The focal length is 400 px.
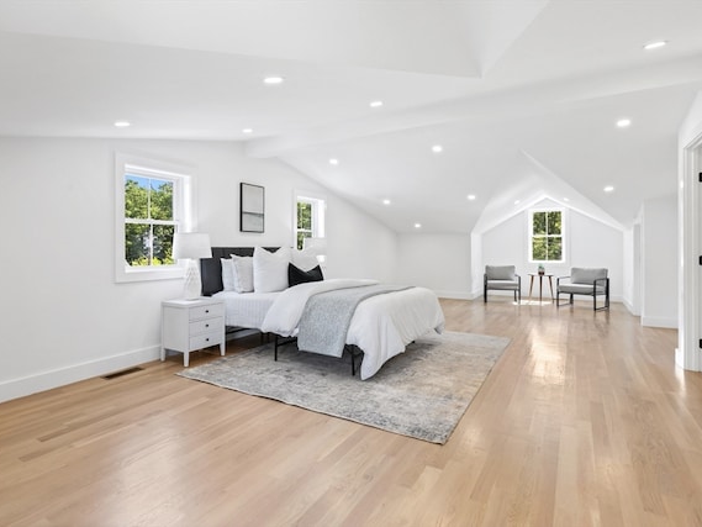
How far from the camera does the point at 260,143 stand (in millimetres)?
5338

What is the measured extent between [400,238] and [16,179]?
7.78m

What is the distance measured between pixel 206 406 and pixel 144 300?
1755 mm

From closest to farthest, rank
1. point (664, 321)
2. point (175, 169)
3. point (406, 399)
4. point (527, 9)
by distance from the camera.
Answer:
point (527, 9) → point (406, 399) → point (175, 169) → point (664, 321)

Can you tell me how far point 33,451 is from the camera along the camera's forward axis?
2307 mm

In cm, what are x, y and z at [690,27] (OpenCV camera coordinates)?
(203, -141, 242)

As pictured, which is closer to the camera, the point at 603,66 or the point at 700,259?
the point at 603,66

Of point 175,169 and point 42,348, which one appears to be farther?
point 175,169

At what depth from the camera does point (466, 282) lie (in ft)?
29.8

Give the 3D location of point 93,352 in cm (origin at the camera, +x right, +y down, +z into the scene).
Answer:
(-239, 82, 369)

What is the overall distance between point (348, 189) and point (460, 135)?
8.99 feet

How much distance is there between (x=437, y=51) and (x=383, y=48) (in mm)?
422

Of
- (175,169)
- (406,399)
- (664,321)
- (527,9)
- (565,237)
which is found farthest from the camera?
(565,237)

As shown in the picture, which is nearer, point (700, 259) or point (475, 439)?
point (475, 439)

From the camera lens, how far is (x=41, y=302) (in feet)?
10.8

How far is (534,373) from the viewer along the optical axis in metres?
3.79

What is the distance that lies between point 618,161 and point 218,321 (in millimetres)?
5079

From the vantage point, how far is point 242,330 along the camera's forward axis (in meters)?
4.99

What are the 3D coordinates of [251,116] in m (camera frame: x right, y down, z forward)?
(-0.89, -1.31, 3.57)

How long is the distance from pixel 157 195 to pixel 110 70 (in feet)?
8.69

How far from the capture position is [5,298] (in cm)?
309

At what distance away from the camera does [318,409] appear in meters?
2.91

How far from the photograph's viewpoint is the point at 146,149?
13.7 ft
